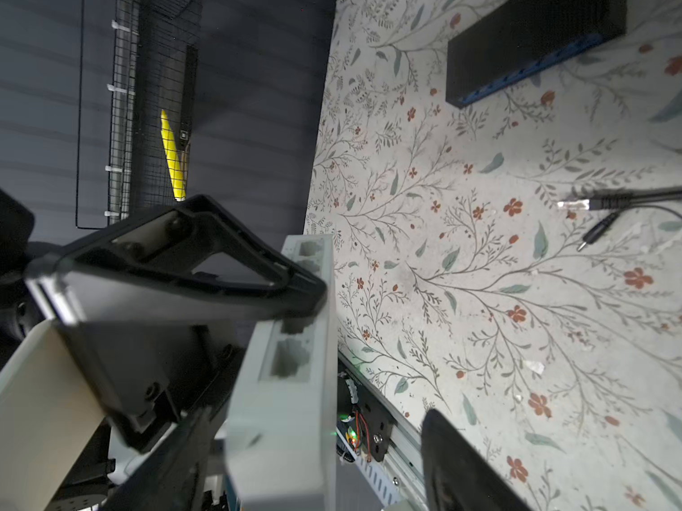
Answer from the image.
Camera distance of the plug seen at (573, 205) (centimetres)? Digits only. 25.0
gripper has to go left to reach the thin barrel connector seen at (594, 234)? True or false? False
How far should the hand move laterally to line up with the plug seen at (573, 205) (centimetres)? right 21.7
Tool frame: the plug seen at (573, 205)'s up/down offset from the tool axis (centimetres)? up 0.8
